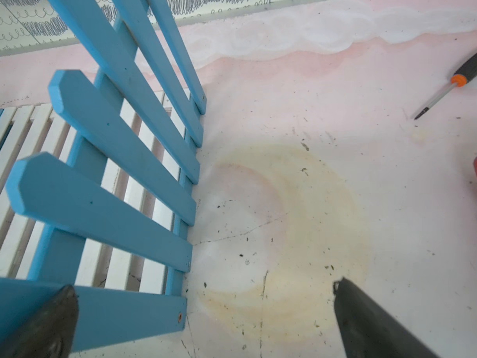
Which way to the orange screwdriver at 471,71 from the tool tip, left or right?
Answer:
right
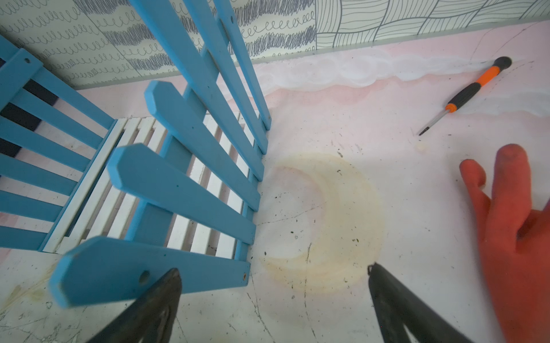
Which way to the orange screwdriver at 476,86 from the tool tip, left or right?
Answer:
right
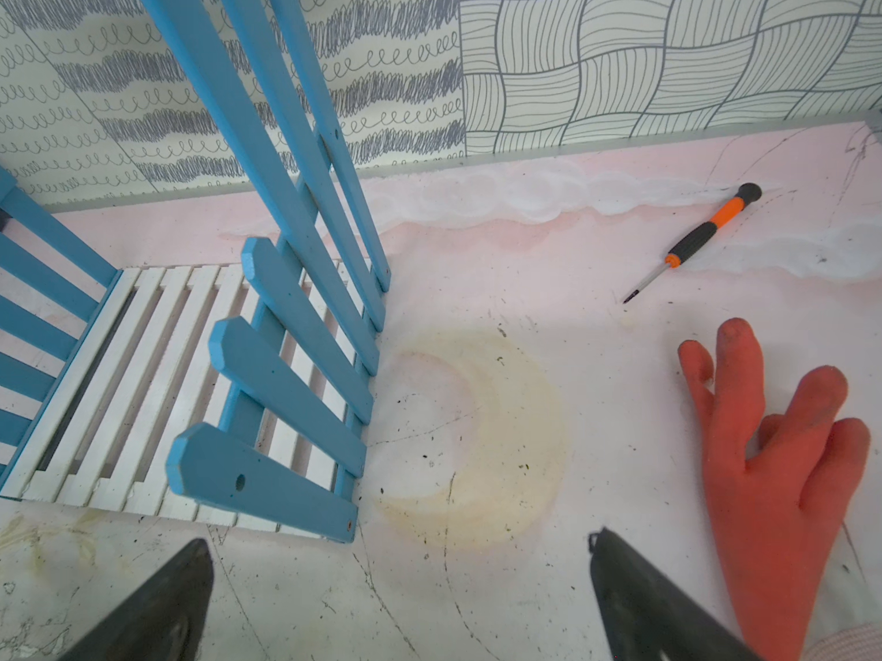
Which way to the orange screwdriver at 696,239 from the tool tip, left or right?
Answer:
right
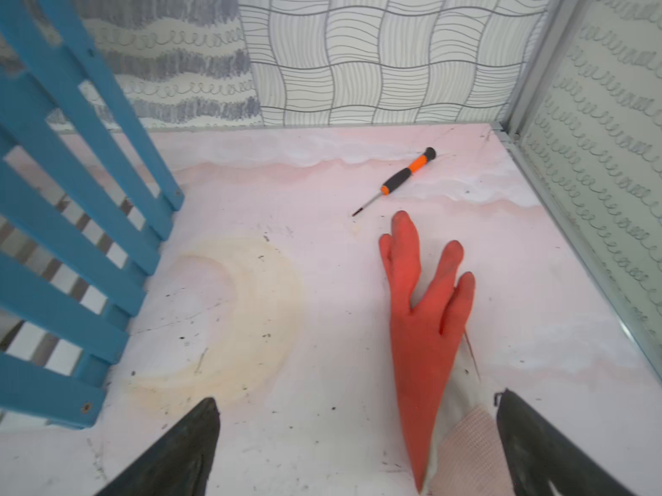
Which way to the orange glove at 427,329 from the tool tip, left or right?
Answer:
right
